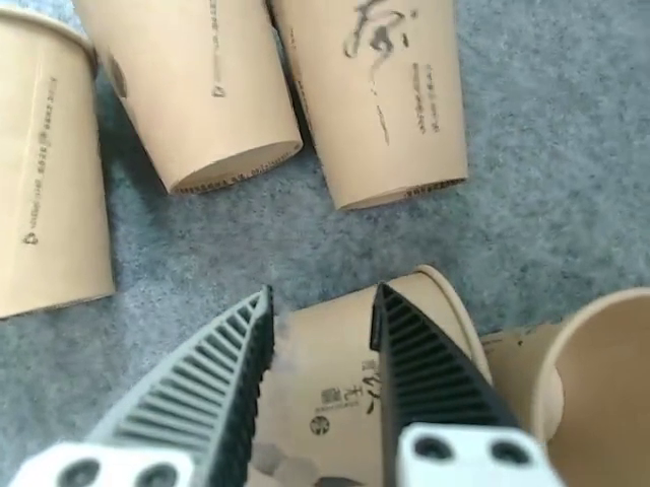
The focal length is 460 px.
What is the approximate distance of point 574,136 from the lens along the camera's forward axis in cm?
21.7

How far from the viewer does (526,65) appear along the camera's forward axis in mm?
218

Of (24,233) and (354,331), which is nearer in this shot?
(24,233)

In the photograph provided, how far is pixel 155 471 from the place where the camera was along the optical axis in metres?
0.071

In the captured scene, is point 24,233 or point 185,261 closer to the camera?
point 24,233

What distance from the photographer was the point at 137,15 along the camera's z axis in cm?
12.6

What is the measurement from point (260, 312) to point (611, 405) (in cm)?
14.4

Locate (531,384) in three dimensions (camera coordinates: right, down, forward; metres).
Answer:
(0.056, 0.038, 0.121)

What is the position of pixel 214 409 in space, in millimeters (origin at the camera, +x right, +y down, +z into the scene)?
(-19, 32, 88)

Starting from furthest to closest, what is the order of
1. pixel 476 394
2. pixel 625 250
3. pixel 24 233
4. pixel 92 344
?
pixel 625 250
pixel 92 344
pixel 24 233
pixel 476 394

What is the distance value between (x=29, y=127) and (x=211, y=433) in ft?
0.296

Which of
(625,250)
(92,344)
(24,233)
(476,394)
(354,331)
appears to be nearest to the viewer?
(476,394)

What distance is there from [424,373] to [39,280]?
9.5 centimetres

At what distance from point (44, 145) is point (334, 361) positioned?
9.7 cm

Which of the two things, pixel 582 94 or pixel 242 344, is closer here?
pixel 242 344

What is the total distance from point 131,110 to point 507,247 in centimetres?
15.7

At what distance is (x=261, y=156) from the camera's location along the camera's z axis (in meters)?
0.150

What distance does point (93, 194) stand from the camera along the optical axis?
136 mm

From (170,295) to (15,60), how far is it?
0.088m

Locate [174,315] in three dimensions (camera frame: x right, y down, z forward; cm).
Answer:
(-5.2, 2.8, 17.0)

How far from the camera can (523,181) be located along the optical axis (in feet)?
0.680

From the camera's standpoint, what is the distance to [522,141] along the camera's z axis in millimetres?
211

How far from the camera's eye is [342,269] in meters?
0.184
